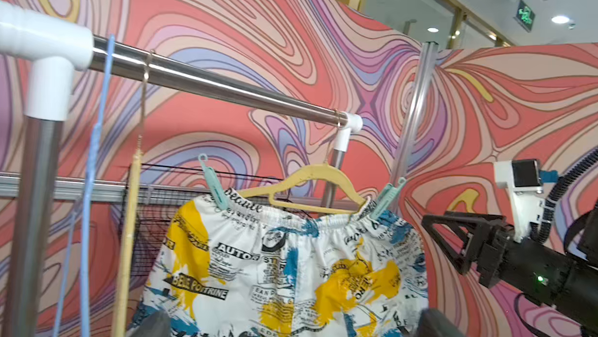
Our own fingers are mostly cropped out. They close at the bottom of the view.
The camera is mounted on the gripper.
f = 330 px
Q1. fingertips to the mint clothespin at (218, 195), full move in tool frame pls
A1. Left 0.106 m, down 0.180 m, forward 0.321 m

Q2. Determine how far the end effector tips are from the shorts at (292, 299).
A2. 0.440 m

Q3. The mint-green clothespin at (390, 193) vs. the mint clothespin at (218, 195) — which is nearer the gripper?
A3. The mint clothespin

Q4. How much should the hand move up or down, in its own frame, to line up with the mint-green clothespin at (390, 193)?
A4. Down 0.205 m

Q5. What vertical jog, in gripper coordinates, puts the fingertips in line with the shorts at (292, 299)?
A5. Down 0.335 m

